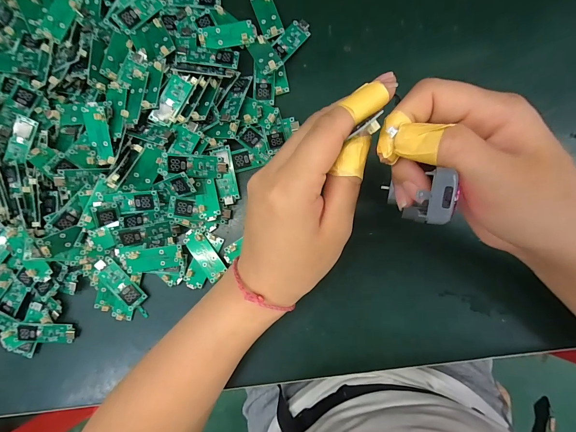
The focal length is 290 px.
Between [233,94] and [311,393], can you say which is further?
[311,393]

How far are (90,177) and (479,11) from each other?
35.7cm

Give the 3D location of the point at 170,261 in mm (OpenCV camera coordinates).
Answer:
(-103, 40, 258)

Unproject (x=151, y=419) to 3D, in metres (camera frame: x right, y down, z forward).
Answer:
(-0.094, 0.141, 0.204)

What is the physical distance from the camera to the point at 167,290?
0.27 meters

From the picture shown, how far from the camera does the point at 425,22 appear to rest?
9.96 inches

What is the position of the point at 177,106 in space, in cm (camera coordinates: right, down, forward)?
(-9.5, -9.4, 25.2)

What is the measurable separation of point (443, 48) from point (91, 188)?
32.2cm

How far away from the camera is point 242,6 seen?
0.879 ft

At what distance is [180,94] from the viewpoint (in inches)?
9.87

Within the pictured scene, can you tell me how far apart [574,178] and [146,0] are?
13.45 inches

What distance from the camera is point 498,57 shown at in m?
0.24

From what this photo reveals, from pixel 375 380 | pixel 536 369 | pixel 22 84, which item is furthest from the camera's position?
pixel 536 369

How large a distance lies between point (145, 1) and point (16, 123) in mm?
161

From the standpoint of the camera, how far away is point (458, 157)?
0.405ft

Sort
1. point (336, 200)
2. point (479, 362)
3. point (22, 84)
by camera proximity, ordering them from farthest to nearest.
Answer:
point (479, 362), point (22, 84), point (336, 200)

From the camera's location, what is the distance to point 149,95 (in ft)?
0.82

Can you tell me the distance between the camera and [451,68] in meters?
0.25

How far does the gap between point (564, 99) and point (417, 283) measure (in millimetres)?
193

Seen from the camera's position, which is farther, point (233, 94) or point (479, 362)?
point (479, 362)

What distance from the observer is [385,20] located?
0.26 m

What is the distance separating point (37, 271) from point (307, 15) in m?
0.33
